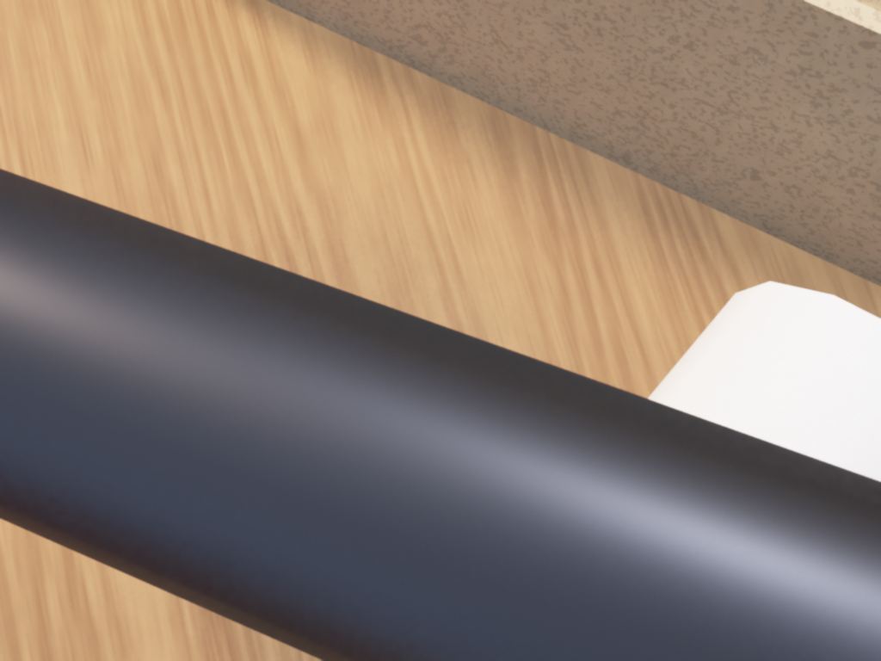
(1) distance from camera to point column 504, row 245? Round it.
Solution: Approx. 53 centimetres.
(2) How far away from the viewer does point column 543, row 651 sit? Round it.
Solution: Approx. 22 centimetres.
(3) Calculate the distance from point column 392, row 535 to point column 528, row 48. Round it.
Solution: Approx. 30 centimetres.
(4) Roughly how much farther back than point column 409, row 629 is point column 528, row 48? Round it.
Solution: Approx. 26 centimetres.
(5) What's the range from the camera to point column 416, row 612? Round it.
Solution: Approx. 23 centimetres.
(6) Tell me the distance from the viewpoint to point column 392, row 535. Round it.
Solution: Approx. 23 centimetres.
(7) More than 40 centimetres between the camera and point column 394, row 595? Reply YES or NO.
Solution: NO.
